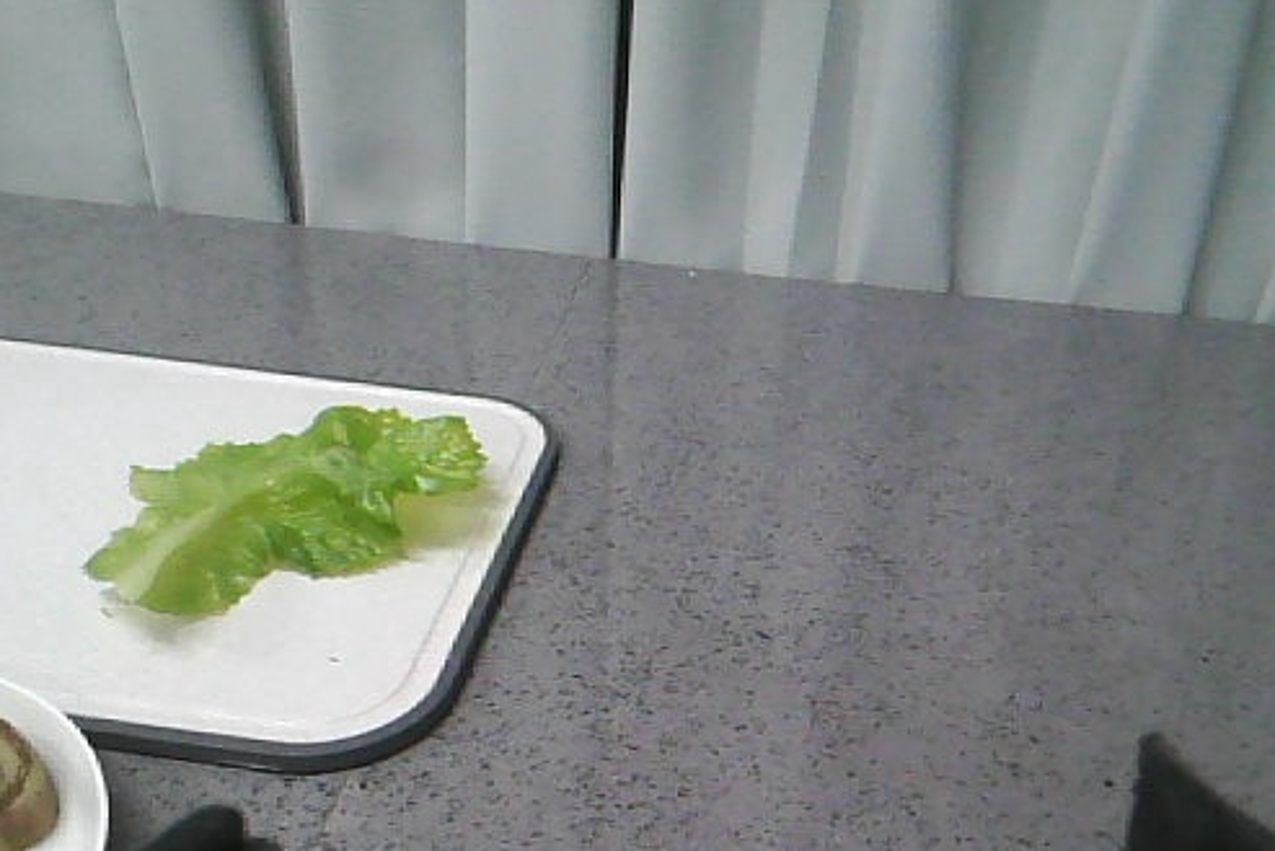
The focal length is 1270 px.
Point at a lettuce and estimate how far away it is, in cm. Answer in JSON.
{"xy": [306, 503], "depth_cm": 48.1}
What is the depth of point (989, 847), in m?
0.382
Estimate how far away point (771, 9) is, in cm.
68.6
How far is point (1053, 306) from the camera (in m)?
0.752
